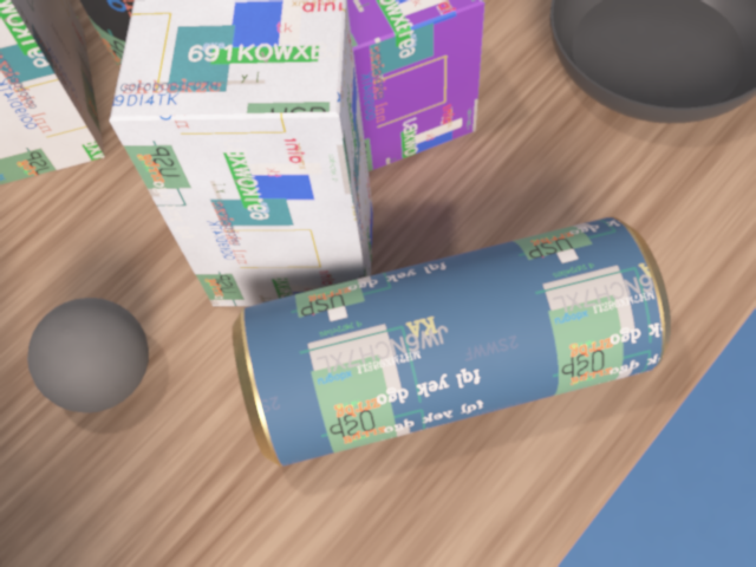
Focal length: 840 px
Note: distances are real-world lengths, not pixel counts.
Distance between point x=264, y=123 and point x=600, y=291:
113 mm
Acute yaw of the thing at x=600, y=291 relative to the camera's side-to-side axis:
14°
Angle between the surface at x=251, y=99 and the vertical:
90°
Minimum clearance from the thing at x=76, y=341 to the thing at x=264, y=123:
25 mm
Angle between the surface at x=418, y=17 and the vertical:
88°
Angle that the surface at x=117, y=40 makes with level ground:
88°
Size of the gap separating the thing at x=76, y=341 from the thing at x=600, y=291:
34 mm
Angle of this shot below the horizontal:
63°
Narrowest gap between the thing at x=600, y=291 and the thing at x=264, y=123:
5 mm
